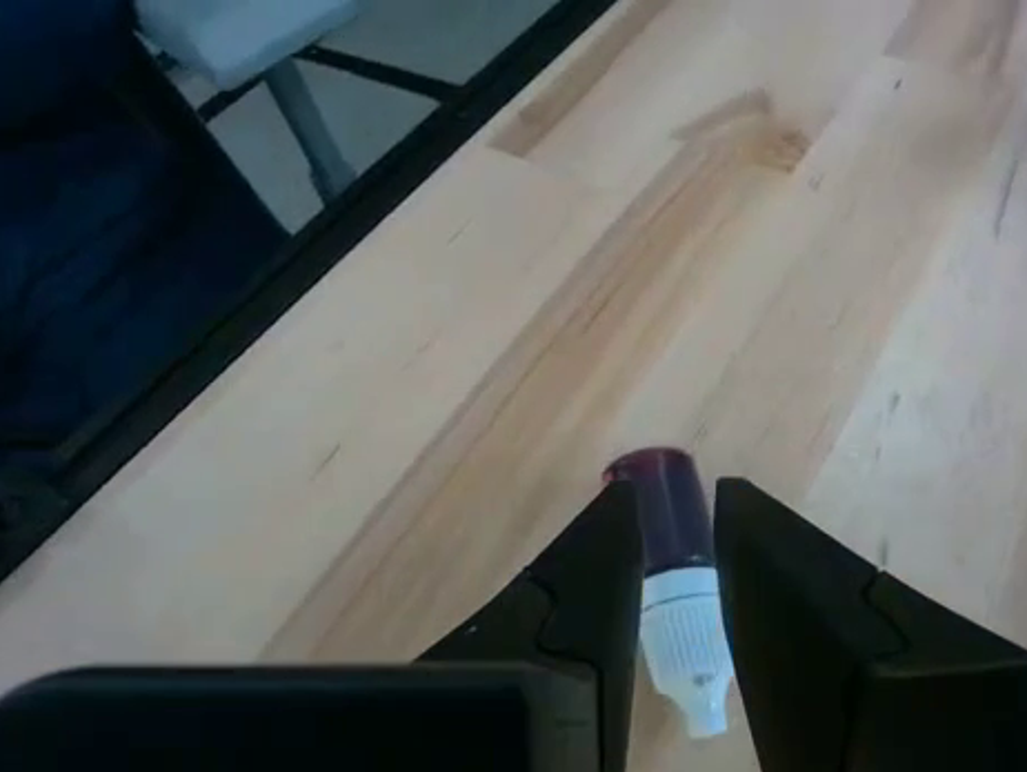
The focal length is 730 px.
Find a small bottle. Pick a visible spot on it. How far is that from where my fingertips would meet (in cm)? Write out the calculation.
Where the fingertips would meet: pixel (691, 520), depth: about 10.9 cm
Small bottle: pixel (683, 626), depth: about 11.8 cm
Forward = object depth - fingertip depth = 11.8 - 10.9 = 0.9 cm
Right of the fingertips: about 0.0 cm
Down from the fingertips: about 1.9 cm
Total distance = sqrt(forward^2 + right^2 + down^2) = sqrt(0.9^2 + 0.0^2 + 1.9^2) = 2.1 cm
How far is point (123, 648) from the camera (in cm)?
14.5
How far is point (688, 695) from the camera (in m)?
0.12
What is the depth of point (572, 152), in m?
0.21
